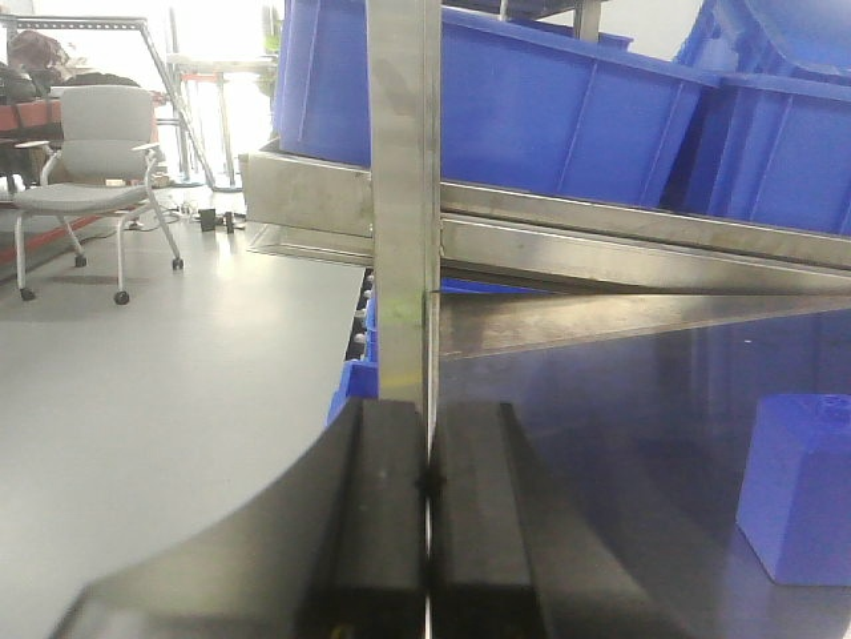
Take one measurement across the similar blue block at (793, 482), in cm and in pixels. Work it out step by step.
True size ≈ 8.0 cm
Opposite edges: (793, 394), (793, 583)
Apparent size = 583 - 394 = 189 px
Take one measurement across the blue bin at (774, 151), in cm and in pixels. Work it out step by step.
True size ≈ 14.3 cm
Opposite edges: (765, 222), (785, 78)
Apparent size = √((785 - 765)² + (222 - 78)²) = 145 px
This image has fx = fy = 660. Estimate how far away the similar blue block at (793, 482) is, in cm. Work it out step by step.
Distance from the camera = focal length × true size / apparent size = 660 × 8.0 / 189 = 27.9 cm
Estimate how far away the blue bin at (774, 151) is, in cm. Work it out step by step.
Distance from the camera = focal length × true size / apparent size = 660 × 14.3 / 145 = 65.1 cm
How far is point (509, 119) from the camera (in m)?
0.69
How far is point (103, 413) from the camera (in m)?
1.81
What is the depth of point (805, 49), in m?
0.90
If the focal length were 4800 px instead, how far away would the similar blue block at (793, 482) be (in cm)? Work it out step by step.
Distance from the camera = focal length × true size / apparent size = 4800 × 8.0 / 189 = 203.2 cm
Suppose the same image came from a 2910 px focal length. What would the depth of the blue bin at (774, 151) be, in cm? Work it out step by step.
Distance from the camera = focal length × true size / apparent size = 2910 × 14.3 / 145 = 287.0 cm
